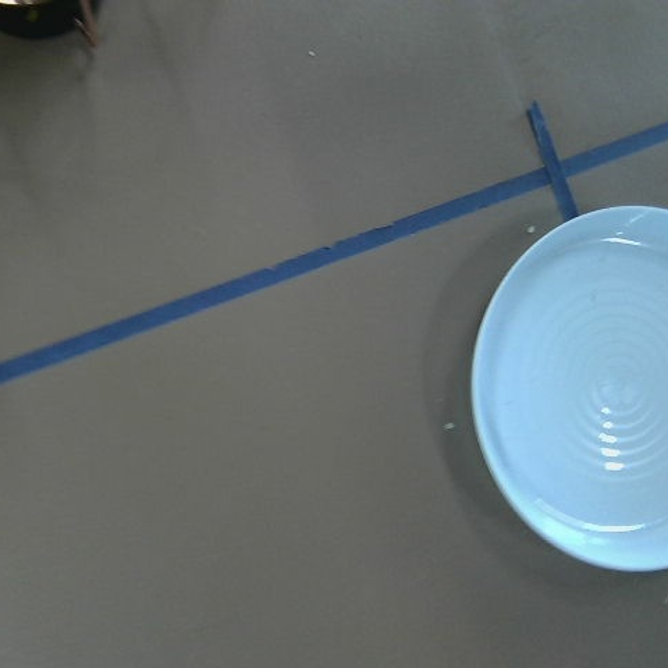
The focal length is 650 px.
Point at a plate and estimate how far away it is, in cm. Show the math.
Pixel: (585, 358)
Edges: (585, 215), (585, 560)
Apparent size = 560 - 215 = 345 px
Physical size ~ 17.8 cm
Depth = focal length * physical size / apparent size = 650 * 17.8 / 345 = 33.5 cm
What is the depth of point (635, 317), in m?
0.347
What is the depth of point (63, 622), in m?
0.307
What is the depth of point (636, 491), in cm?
34.0
